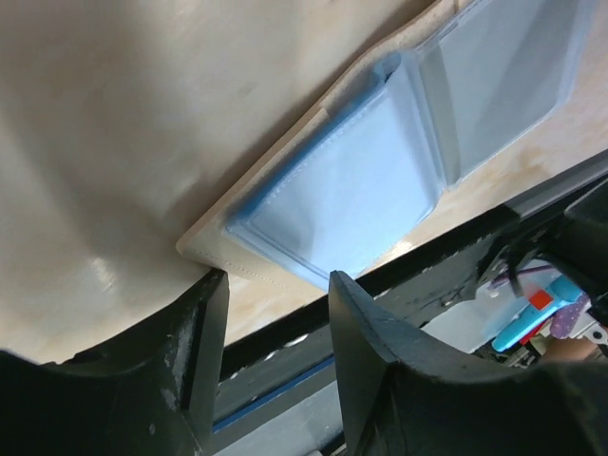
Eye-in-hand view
Input: Which of the surface at (393, 24) or the surface at (507, 22) is the shorter distance from the camera?
Output: The surface at (393, 24).
Input: Between the surface at (179, 123) and the surface at (235, 346), how far is it?
Output: 15.4 cm.
Input: Depth estimate for the surface at (179, 123), please.
Output: 9.4 cm.
Input: Between the surface at (235, 346) and the surface at (64, 177), which is nearer the lens?
Output: The surface at (64, 177).
Input: Measure how far the surface at (64, 177) and the surface at (551, 121) are from each other.
Output: 23.5 cm.
Input: Please estimate how far the surface at (276, 341) lies from the surface at (393, 24).
Output: 17.7 cm.
Input: What depth does the camera see the surface at (276, 341) at?
Output: 23.5 cm.
Input: Please report the distance between the lens and the surface at (551, 121).
Output: 22.6 cm.
